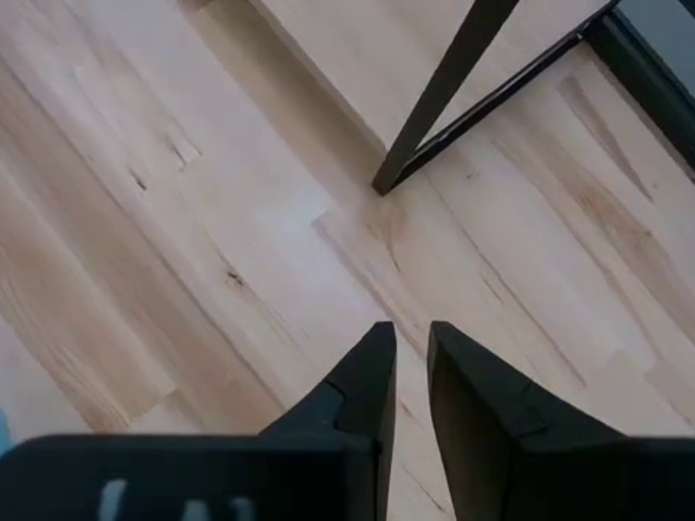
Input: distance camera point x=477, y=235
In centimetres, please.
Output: About 29.3 cm
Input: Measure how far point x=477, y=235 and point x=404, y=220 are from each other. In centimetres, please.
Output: About 4.7 cm
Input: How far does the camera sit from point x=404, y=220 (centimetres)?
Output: About 28.8 cm
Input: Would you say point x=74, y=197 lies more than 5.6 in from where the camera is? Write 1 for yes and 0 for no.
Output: 1
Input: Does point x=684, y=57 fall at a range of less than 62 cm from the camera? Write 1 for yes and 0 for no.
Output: 1
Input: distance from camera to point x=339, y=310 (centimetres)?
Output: About 27.2 cm
